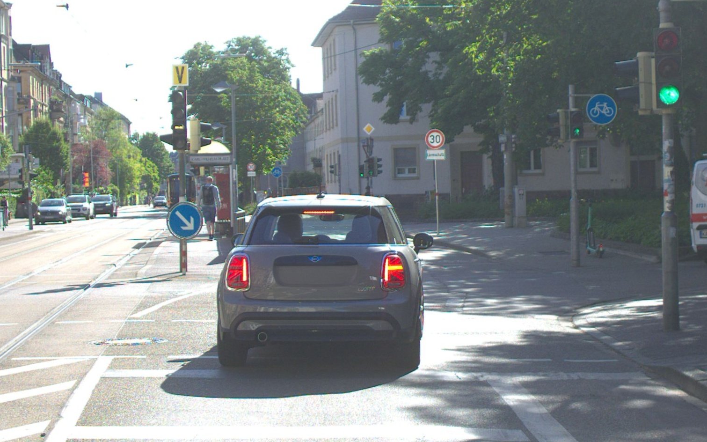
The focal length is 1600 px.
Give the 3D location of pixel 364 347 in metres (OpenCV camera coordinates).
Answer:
(0.09, 0.98, 12.63)

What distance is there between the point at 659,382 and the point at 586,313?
6.83 metres

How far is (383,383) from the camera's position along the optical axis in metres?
12.5

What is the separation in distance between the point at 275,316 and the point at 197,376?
791mm

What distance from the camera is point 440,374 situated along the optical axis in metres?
13.0

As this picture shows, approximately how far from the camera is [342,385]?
40.6ft

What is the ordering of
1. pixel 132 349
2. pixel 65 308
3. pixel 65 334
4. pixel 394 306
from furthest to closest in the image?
pixel 65 308
pixel 65 334
pixel 132 349
pixel 394 306

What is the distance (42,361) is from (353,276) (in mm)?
3112

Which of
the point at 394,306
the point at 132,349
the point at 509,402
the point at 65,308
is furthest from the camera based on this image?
the point at 65,308

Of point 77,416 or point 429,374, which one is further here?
point 429,374

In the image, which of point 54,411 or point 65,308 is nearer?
point 54,411

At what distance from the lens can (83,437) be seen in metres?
9.79

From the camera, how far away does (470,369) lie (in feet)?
44.3

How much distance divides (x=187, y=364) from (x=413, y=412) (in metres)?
3.26

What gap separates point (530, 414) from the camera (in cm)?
1106

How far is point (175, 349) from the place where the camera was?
1482 cm

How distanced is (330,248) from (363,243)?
0.92ft

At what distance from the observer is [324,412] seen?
10.9m

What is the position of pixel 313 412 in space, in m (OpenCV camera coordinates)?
(-0.27, 1.30, 10.91)

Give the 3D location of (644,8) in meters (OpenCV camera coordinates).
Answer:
(6.21, -4.50, 34.29)

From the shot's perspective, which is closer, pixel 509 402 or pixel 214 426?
pixel 214 426

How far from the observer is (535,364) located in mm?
13916

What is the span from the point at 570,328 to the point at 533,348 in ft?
7.20
